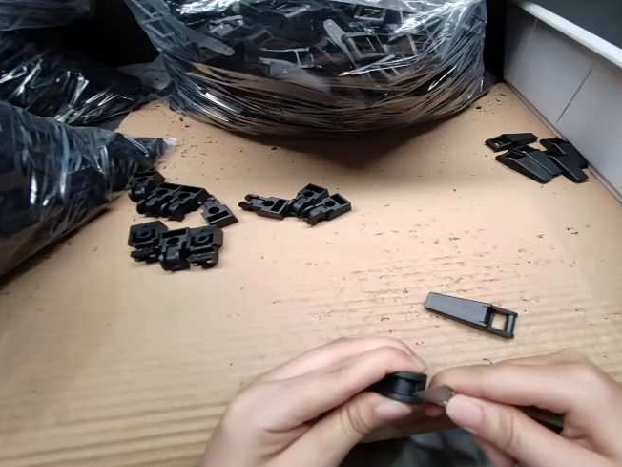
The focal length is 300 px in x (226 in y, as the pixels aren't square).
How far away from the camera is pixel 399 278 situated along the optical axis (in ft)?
0.69

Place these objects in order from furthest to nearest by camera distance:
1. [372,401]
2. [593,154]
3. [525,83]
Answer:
[525,83], [593,154], [372,401]

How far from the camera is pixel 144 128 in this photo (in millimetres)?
370

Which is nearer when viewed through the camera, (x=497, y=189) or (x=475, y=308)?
(x=475, y=308)

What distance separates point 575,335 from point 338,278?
0.518 ft

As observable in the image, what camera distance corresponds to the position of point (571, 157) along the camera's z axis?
23.0cm

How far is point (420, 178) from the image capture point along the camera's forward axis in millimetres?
258

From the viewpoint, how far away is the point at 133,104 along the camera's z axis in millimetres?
390

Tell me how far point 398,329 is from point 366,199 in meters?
0.13

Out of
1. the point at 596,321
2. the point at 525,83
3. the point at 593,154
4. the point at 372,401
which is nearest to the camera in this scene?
the point at 372,401

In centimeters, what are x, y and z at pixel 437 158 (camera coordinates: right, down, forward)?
(12.1, -9.6, 26.8)

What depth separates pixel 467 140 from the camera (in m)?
0.28

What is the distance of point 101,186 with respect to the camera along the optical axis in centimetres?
28.3

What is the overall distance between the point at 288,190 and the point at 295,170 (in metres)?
0.04

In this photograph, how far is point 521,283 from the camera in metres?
0.19

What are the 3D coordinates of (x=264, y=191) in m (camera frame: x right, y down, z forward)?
(-0.038, -0.049, 0.277)

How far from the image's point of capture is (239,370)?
0.20 meters

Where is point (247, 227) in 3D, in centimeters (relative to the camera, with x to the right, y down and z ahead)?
(-4.7, -0.7, 26.3)

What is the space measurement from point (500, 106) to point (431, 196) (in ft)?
0.70

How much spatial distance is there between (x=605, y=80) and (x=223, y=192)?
348 millimetres

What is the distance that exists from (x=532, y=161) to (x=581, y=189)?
0.05 metres

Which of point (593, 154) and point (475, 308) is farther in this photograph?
point (593, 154)

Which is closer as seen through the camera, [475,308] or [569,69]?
[475,308]
